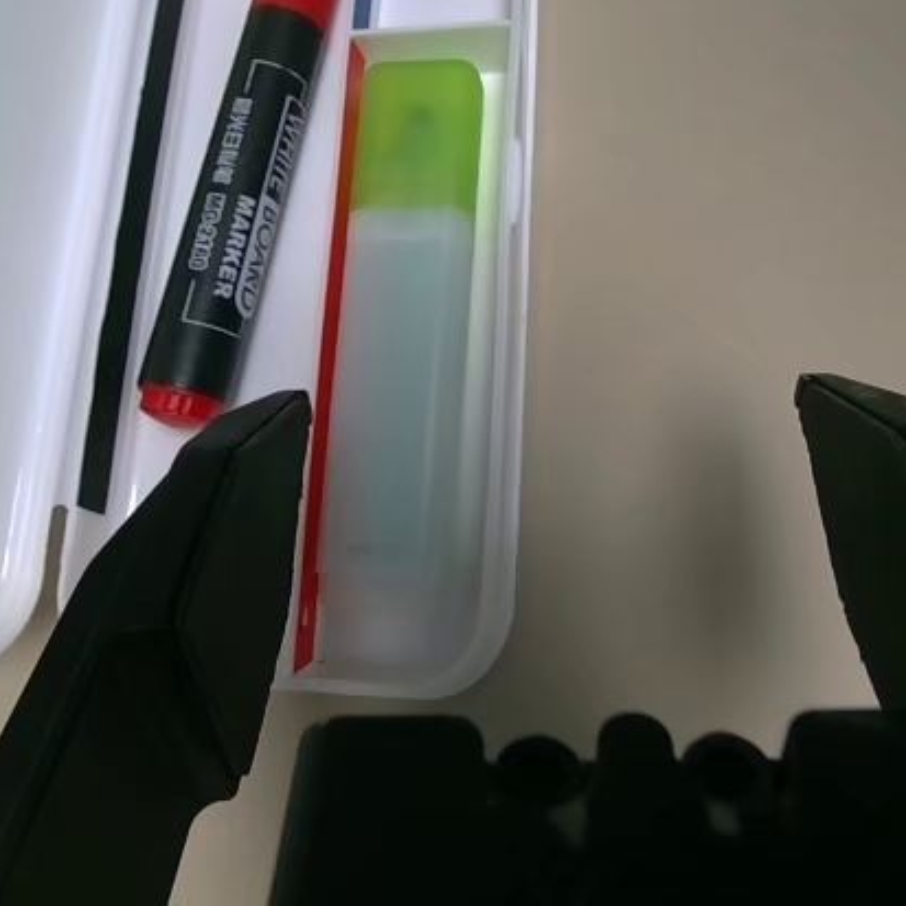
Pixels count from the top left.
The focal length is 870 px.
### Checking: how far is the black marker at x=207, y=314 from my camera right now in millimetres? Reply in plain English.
It's roughly 174 mm from the lens.

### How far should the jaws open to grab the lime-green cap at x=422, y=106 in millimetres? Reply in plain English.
Somewhere near 25 mm.

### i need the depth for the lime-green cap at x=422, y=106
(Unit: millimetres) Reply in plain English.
Approximately 183 mm.

